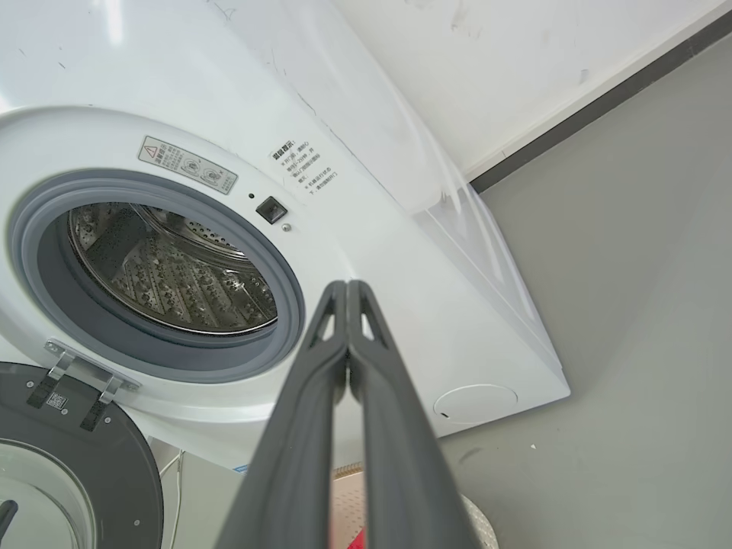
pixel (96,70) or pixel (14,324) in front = pixel (96,70)
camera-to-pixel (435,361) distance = 47.5 cm
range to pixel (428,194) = 45.1 cm
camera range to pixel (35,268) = 40.3 cm
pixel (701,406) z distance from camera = 45.2 cm
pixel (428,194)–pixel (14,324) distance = 57.7 cm
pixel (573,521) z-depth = 46.6 cm
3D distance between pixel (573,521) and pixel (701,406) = 20.5 cm
